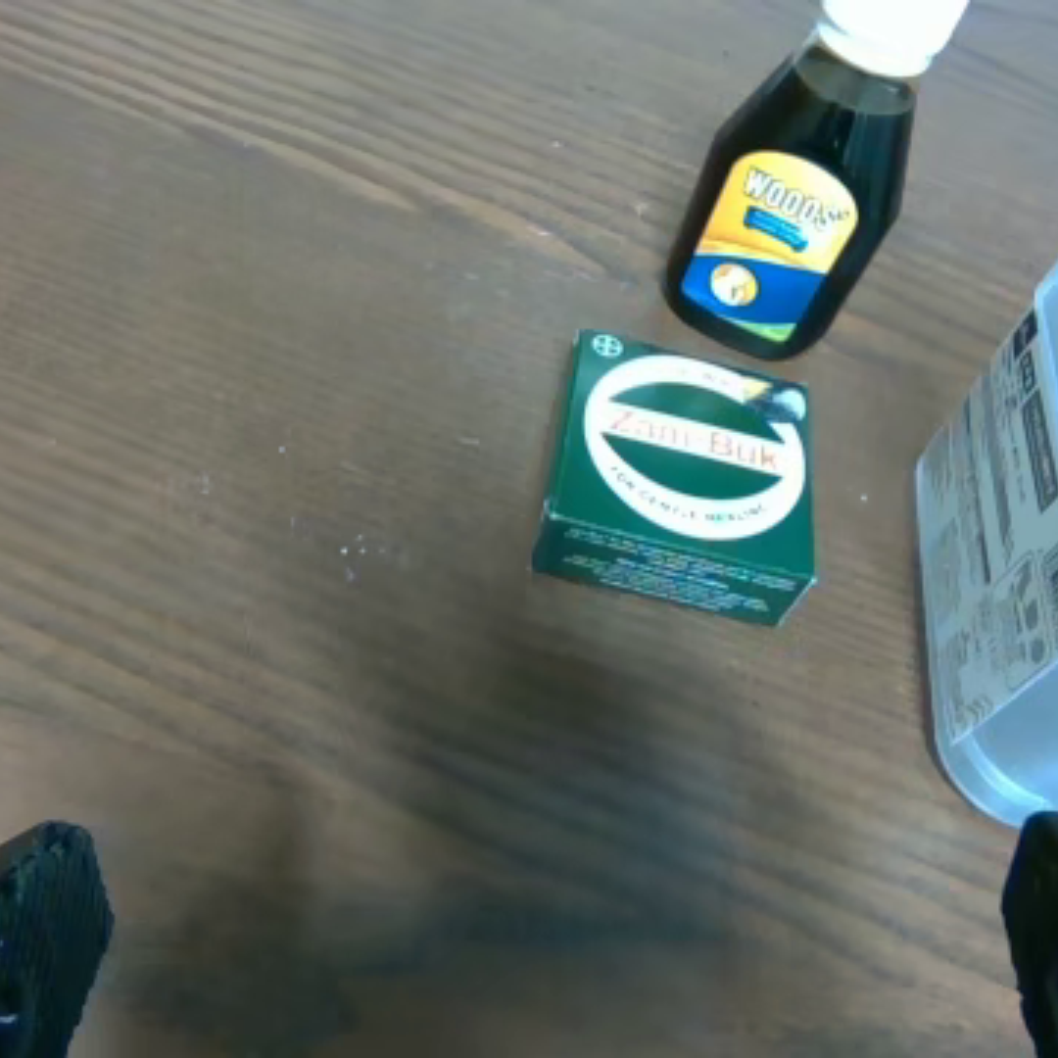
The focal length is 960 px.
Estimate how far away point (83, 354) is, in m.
0.246
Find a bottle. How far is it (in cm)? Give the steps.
Location: (792, 216)
Opposite edges: (724, 127), (900, 194)
Span in pixels = sqrt((900 - 724)**2 + (194 - 127)**2) = 188 px
Physical span ~ 4.9 cm
Depth = focal length * physical span / span in pixels = 960 * 4.9 / 188 = 25.0 cm
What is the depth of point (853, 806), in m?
0.218
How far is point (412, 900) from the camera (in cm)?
18.9
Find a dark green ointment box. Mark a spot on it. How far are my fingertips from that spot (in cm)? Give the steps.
Where the fingertips would meet: at (523, 869), depth ~ 9.5 cm
Dark green ointment box: at (680, 489), depth ~ 22.5 cm
Ahead = object depth - fingertip depth = 22.5 - 9.5 = 13.0 cm
Right of the fingertips ~ 3.6 cm
Down from the fingertips ~ -4.4 cm
Straight-line distance = sqrt(ahead**2 + right**2 + down**2) = sqrt(13.0**2 + 3.6**2 + (-4.4)**2) = 14.2 cm
